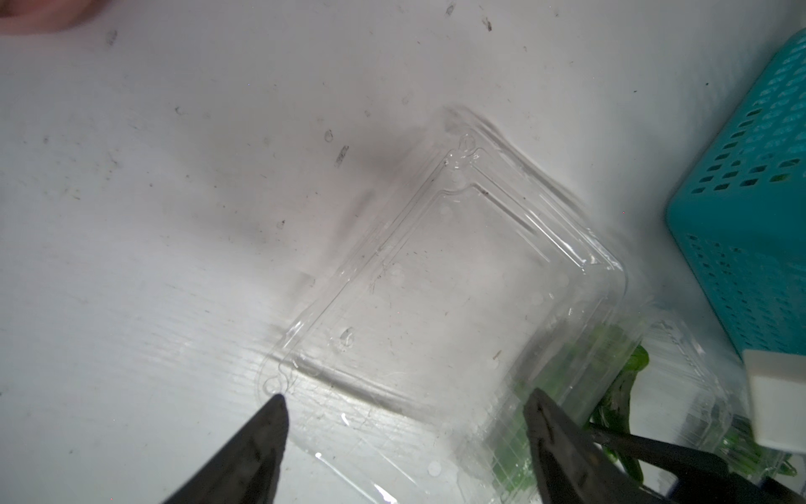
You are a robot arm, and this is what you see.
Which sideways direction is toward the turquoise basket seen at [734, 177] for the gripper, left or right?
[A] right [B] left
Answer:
[A]
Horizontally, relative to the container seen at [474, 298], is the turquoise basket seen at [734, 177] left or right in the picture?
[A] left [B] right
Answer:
[B]
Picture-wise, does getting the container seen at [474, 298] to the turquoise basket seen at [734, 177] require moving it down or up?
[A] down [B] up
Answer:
[B]
